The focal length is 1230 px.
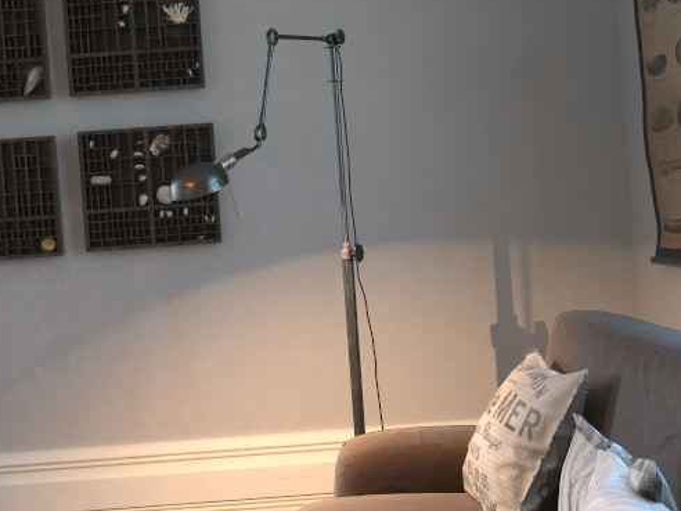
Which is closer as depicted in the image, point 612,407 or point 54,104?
point 612,407

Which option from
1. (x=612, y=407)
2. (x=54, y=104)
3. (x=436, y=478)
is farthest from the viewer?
(x=54, y=104)

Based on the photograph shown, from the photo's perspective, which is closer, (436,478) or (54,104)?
(436,478)

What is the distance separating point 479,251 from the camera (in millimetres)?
4336

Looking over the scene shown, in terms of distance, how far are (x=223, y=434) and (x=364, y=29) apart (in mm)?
1494

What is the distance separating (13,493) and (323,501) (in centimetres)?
166

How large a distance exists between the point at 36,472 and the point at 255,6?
1.79m

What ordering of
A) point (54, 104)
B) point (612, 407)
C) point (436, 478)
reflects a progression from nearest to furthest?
1. point (612, 407)
2. point (436, 478)
3. point (54, 104)

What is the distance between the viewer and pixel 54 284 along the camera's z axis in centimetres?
422

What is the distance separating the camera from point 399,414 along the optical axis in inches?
171

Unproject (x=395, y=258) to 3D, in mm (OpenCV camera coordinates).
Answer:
(189, 9, 4316)

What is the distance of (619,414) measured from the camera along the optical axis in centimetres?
252

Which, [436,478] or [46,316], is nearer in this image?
[436,478]

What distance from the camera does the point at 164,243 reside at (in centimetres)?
419

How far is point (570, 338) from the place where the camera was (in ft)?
9.76

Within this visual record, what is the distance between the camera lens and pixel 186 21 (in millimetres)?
4209

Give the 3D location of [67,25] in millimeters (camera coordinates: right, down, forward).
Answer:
(-936, -786, 4124)

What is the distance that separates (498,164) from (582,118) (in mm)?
333

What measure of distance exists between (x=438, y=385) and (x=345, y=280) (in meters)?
0.97

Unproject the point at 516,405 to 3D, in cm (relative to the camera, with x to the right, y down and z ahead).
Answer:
(38, 32, 271)

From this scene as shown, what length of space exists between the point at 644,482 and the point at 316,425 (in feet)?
8.45

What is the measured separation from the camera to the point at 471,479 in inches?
113

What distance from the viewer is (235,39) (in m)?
4.24
